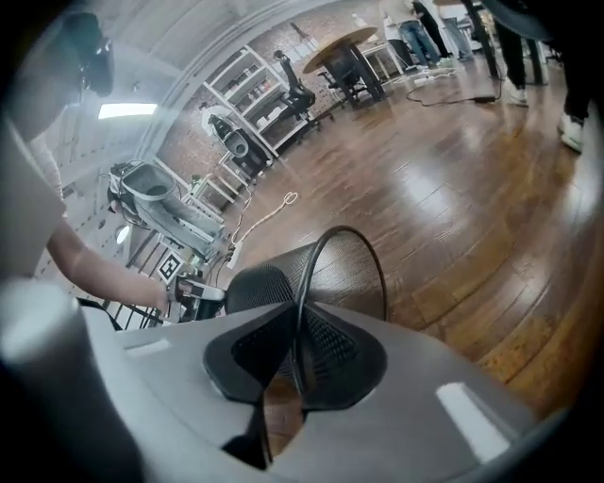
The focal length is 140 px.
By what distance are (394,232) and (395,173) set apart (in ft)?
0.746

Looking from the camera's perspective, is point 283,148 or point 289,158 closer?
point 289,158

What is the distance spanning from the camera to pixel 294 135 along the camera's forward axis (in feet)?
7.268

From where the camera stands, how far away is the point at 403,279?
231 mm

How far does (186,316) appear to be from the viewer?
0.255 meters

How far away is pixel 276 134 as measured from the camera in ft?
7.453

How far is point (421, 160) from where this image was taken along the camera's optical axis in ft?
1.106

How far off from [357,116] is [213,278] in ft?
5.885

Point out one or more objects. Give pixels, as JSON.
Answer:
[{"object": "wastebasket", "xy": [330, 268]}]

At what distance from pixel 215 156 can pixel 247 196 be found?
1776 mm

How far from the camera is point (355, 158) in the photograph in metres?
0.594

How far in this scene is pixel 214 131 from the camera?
64.63 inches

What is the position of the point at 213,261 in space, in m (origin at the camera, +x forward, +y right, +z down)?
(1.173, -0.799, 0.253)

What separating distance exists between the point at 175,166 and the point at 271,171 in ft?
8.825

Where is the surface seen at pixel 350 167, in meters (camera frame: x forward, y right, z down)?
(0.575, 0.216, -0.293)

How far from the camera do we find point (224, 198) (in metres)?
2.887

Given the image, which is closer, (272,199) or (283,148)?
(272,199)

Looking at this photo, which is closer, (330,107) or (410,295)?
(410,295)
